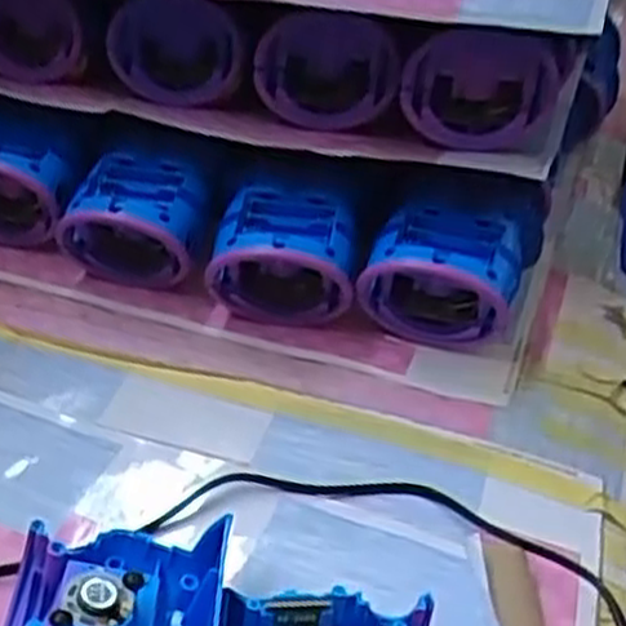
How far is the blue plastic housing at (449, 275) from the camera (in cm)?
54.9
